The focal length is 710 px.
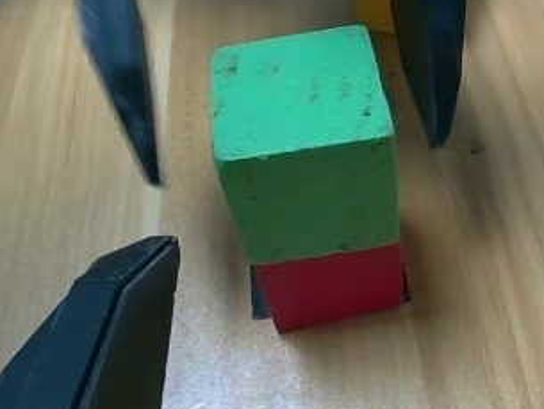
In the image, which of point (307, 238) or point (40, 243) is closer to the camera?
point (307, 238)

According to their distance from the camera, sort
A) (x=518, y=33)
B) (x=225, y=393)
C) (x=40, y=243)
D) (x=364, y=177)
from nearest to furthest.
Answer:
(x=364, y=177) < (x=225, y=393) < (x=40, y=243) < (x=518, y=33)

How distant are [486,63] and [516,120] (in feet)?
0.11

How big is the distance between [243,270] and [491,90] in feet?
0.40

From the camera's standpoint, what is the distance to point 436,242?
8.92 inches

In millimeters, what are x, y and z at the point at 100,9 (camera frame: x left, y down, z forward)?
(42, -48, 177)

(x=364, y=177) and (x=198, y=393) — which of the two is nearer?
(x=364, y=177)

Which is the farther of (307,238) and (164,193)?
(164,193)

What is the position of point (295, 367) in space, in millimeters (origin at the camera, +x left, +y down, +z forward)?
(-7, 48, 205)

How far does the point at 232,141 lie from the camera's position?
157 millimetres

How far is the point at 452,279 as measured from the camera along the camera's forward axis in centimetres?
21.6

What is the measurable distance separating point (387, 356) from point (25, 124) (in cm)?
18.0

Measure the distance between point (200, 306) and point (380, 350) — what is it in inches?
2.33

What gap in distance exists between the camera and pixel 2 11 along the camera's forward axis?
0.35 meters

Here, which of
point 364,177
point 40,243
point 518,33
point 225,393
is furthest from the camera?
point 518,33

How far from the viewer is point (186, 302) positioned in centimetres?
22.6

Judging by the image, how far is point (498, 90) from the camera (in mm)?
268

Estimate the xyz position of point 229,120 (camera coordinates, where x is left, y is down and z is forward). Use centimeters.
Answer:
(0.9, -1.9, 16.1)

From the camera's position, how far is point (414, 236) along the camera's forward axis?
229 mm

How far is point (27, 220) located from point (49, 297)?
0.123 feet

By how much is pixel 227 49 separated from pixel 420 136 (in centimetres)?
10.5

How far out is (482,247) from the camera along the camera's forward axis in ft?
0.73

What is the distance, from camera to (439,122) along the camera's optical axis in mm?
190
